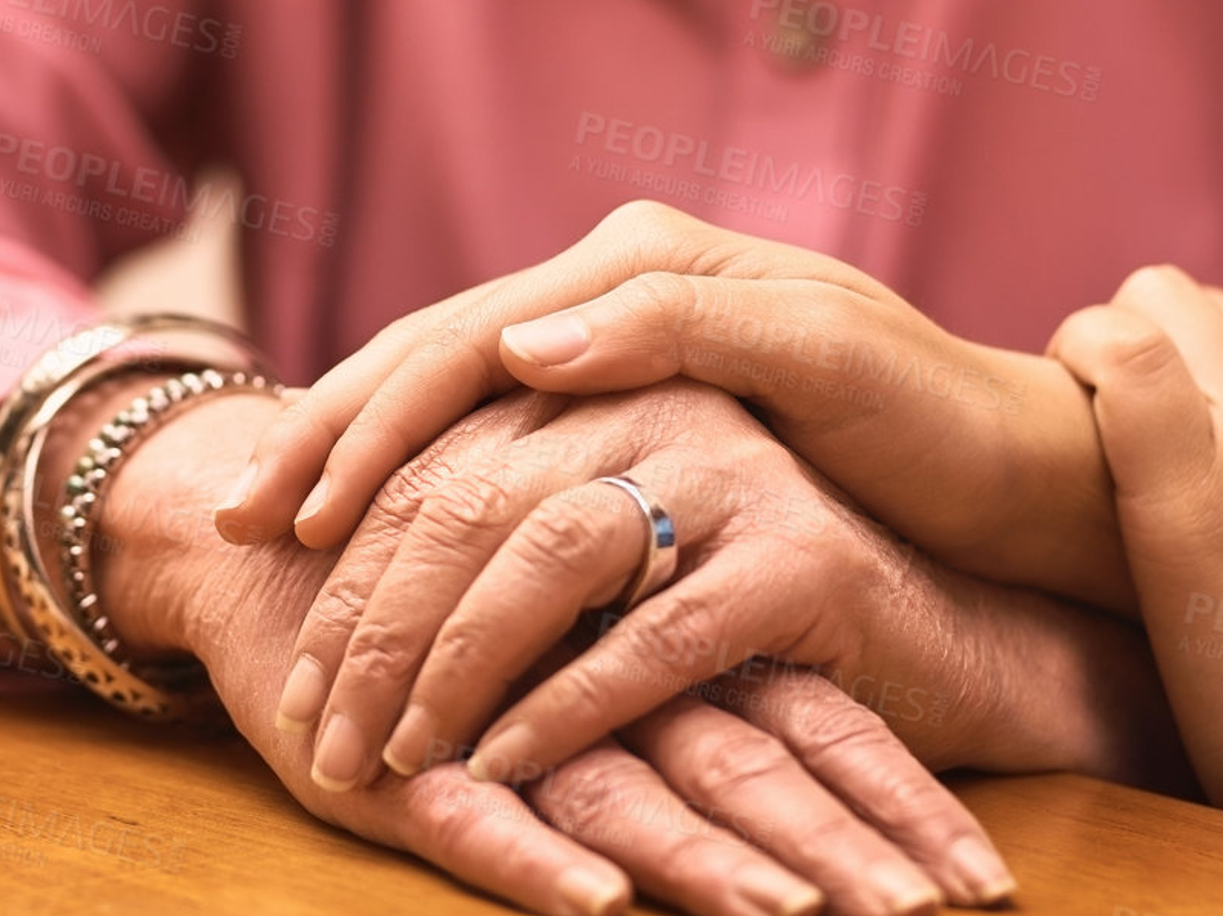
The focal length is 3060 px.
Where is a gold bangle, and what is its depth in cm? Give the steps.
Position in the image: (17, 500)
Edge pixels: (69, 672), (108, 322)
Apparent span = √((108 - 69)² + (672 - 322)²) = 352 px
True span ≈ 6.8 cm
Depth = focal length × true span / apparent span = 3060 × 6.8 / 352 = 59.1 cm
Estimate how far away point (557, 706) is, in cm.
52.5
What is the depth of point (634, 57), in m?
0.80
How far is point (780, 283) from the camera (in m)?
0.56
